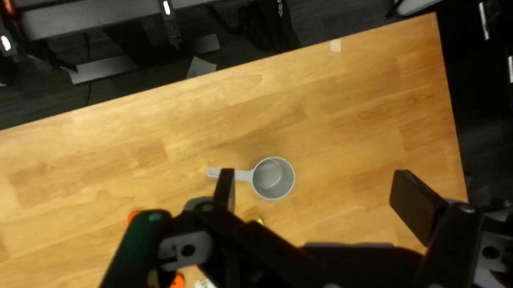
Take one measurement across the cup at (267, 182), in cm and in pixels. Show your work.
True span ≈ 8.5 cm
Endpoints: (259, 162), (274, 199)
Span in the image = √((274 − 259)² + (199 − 162)²) = 40 px
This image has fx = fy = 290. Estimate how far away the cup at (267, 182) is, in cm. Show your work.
Distance from the camera = focal length × true span ÷ span in the image = 290 × 8.5 ÷ 40 = 61.6 cm
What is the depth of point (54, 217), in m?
0.54
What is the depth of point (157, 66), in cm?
123.1
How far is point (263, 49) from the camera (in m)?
1.33
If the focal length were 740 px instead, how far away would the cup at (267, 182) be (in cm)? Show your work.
Distance from the camera = focal length × true span ÷ span in the image = 740 × 8.5 ÷ 40 = 157.2 cm
